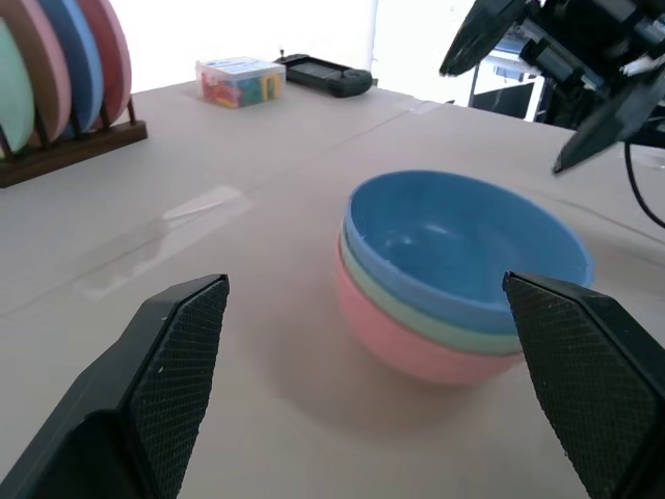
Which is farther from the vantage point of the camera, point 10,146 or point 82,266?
point 10,146

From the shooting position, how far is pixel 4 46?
39.0cm

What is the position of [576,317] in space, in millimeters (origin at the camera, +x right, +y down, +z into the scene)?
(44, 12, 74)

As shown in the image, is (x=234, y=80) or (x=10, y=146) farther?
(x=234, y=80)

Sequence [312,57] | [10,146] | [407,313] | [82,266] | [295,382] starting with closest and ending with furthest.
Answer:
[407,313]
[295,382]
[82,266]
[10,146]
[312,57]

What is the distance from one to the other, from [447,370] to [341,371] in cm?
7.0

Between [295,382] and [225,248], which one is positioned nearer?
[295,382]

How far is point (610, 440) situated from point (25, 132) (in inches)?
21.84

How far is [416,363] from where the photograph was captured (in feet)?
0.665

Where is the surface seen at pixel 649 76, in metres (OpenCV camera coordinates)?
(0.139, -0.078, 0.180)

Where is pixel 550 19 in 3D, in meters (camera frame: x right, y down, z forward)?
(0.104, -0.113, 0.196)

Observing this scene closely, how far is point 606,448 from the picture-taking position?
0.217 ft

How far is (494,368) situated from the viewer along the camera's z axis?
0.193m

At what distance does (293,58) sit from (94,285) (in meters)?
0.688

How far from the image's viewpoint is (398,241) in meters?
0.284

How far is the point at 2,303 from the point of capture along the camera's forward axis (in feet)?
0.940

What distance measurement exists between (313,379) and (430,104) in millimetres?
651

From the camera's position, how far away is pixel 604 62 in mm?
193

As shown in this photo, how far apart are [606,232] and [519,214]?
19.0 cm

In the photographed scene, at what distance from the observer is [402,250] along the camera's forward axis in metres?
0.284

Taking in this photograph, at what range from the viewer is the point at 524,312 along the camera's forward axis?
0.096 meters

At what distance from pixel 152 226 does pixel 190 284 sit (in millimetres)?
313

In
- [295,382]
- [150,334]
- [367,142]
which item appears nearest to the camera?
[150,334]
